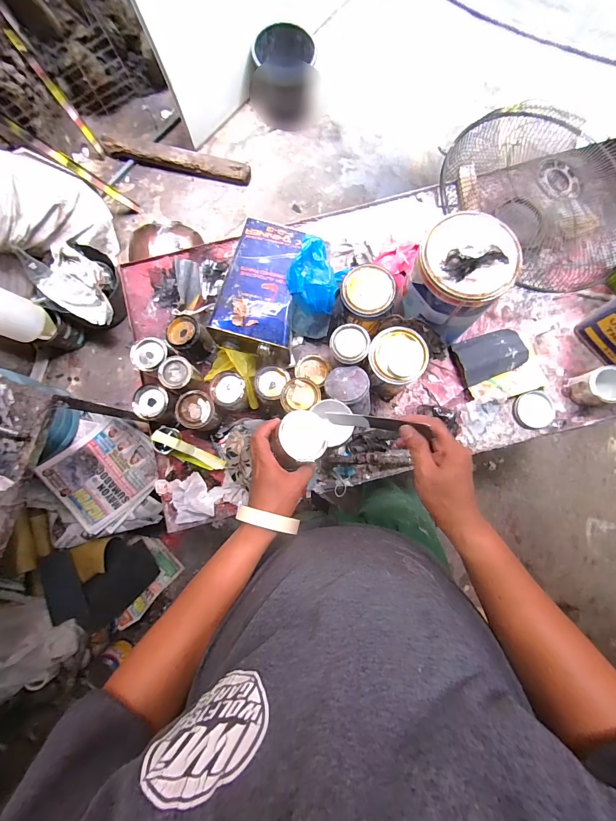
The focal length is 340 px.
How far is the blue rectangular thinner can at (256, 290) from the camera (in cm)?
69.5
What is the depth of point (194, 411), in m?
0.659
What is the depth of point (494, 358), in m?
0.705
